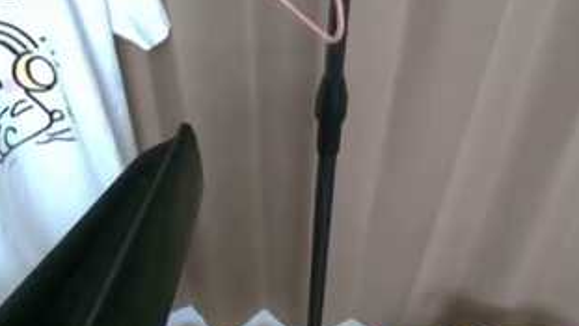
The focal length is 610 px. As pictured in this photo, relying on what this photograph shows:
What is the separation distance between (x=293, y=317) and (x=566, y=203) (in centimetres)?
62.4

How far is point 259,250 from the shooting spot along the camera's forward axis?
1211mm

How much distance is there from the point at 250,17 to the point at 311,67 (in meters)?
0.108

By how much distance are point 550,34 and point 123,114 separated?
0.592 m

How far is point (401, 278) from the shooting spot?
3.789 feet

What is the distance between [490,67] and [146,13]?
1.472 ft

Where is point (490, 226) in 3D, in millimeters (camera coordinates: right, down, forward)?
(361, 113, 1053)

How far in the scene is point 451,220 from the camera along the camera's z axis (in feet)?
3.350

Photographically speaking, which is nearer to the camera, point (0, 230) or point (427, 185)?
point (0, 230)

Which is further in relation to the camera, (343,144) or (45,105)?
(343,144)

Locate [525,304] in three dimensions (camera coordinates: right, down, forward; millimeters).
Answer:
(471, 283, 1156)

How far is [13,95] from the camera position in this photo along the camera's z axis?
0.777m

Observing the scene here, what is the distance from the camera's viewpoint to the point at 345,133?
0.949 metres

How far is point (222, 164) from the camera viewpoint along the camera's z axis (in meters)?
1.008

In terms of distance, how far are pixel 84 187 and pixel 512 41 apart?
60.5cm

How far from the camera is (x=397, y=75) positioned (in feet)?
2.949

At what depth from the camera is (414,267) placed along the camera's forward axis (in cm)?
111.0

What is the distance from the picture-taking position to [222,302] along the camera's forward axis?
123.3cm

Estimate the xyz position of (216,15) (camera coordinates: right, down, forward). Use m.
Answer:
(-0.093, -0.195, 0.832)

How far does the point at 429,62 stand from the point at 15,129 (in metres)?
0.545

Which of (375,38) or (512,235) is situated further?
(512,235)
